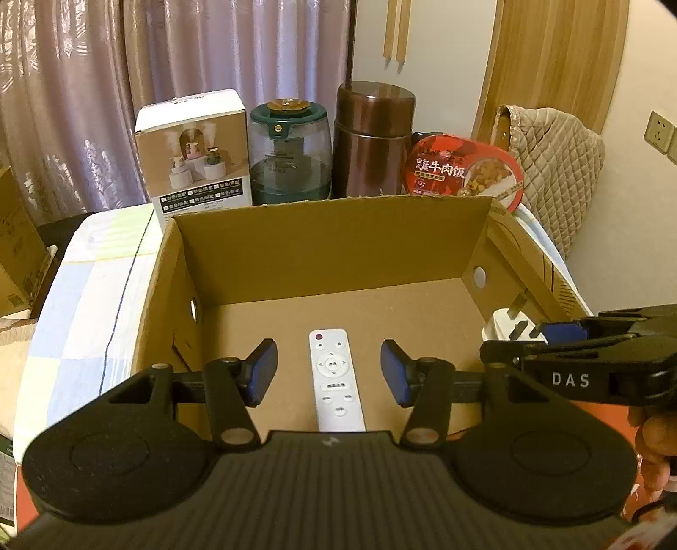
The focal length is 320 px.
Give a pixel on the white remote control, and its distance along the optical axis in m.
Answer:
(335, 379), 0.274 m

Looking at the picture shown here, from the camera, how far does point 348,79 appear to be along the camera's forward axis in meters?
1.112

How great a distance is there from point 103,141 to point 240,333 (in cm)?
126.8

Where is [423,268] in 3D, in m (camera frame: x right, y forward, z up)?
(0.111, 0.366, 0.001)

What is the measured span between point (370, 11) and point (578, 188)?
842mm

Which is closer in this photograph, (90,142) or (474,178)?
(474,178)

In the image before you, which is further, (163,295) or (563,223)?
(563,223)

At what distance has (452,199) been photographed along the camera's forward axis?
29.8 cm

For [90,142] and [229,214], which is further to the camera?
[90,142]

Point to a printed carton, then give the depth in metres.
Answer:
(195,152), 0.323 metres

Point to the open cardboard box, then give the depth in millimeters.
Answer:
[330,237], 305 millimeters

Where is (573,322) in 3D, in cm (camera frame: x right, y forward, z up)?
(17.8, 17.8, -3.9)

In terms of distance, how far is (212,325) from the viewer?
323mm

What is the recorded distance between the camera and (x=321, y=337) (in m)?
0.309

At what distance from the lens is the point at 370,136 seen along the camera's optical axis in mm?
386

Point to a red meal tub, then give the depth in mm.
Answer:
[466, 169], 449 mm

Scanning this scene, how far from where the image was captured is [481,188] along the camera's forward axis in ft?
1.501

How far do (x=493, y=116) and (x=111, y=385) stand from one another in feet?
2.401

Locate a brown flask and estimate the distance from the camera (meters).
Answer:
(372, 140), 0.389 meters

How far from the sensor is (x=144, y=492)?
0.126 ft

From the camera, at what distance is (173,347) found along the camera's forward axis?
0.692ft

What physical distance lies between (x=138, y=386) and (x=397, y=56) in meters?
0.917

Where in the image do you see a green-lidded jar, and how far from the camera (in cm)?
(290, 155), 37.8 cm
